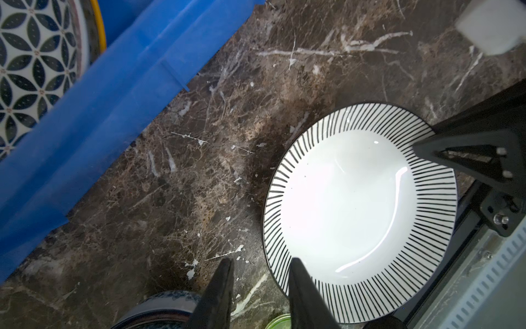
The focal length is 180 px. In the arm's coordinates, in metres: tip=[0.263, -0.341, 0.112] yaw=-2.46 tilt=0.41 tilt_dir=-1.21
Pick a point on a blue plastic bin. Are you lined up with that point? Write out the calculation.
Blue plastic bin: at (85, 114)
Spot straight below the gripper: (245, 207)
Error right in the picture: about -0.076 m
Error up in the picture: about 0.072 m
Picture right, in the arm's axes = (cos(yaw), sin(yaw)) = (cos(-2.46), sin(-2.46)) = (-0.777, -0.630)
Picture up, in the arm's axes = (-sin(yaw), cos(yaw)) = (0.630, -0.777)
Move = error right * picture right + error up * picture up = -0.076 * (-0.777, -0.630) + 0.072 * (0.630, -0.777) = (0.104, -0.008) m
Goal = tip + move = (0.263, -0.341) + (0.104, -0.008) = (0.367, -0.349) m
Distance to move = sqrt(0.104^2 + (-0.008)^2) = 0.104 m
Lined up (within 0.02 m)? 0.104 >= 0.02, so no
